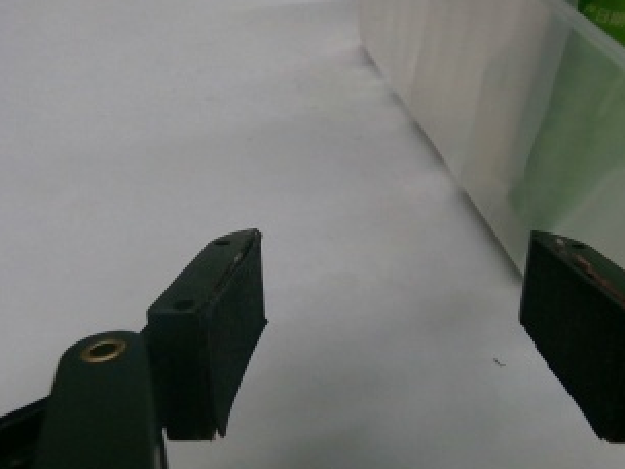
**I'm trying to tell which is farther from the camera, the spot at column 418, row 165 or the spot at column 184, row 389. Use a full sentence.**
Of the two, the spot at column 418, row 165 and the spot at column 184, row 389, the farther is the spot at column 418, row 165.

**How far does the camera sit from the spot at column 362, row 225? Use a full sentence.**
In this image, the depth of the spot at column 362, row 225 is roughly 7.2in.

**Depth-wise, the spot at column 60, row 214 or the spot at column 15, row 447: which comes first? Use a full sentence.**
Checking the spot at column 60, row 214 against the spot at column 15, row 447, the one with less depth is the spot at column 15, row 447.

